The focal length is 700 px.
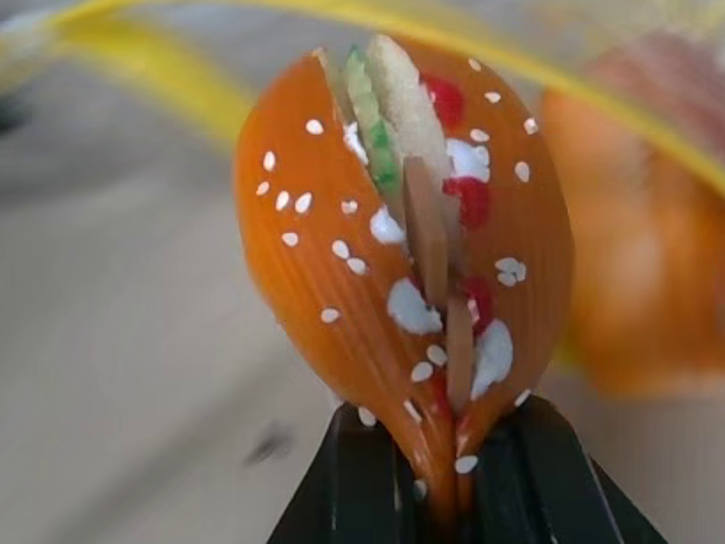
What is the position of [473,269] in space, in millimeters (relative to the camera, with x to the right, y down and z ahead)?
(12, 0, 75)

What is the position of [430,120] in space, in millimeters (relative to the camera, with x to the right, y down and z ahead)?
(8, -17, 83)

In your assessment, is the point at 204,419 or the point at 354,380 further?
the point at 204,419

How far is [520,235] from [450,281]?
11mm

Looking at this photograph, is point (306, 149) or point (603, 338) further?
point (603, 338)

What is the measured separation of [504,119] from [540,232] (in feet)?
0.051

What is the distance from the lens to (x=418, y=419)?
2.74 inches

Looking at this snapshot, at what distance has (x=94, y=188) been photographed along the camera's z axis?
0.578ft

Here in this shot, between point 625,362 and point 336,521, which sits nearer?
point 336,521

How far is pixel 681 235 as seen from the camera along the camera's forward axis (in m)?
0.117

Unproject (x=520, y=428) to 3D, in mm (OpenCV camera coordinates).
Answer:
(17, 17, 73)

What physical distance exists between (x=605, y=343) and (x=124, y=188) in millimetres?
120

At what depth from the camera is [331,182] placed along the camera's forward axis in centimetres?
7.9

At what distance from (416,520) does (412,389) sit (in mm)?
13

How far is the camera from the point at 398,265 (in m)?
0.074

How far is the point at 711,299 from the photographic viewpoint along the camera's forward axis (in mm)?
118

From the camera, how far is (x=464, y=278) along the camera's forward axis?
0.243ft

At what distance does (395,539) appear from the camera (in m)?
0.060

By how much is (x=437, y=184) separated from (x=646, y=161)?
5.9 cm

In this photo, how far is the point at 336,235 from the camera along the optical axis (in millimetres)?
76
